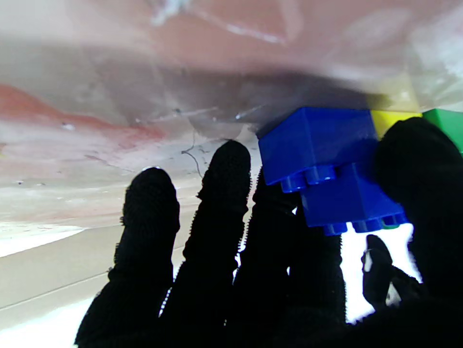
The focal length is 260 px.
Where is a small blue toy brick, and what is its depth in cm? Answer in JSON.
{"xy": [316, 140], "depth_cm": 7.8}
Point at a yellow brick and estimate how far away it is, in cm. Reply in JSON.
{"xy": [385, 117], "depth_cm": 9.5}
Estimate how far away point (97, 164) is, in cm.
10.6
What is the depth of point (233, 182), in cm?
9.7
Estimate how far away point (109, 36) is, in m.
0.045
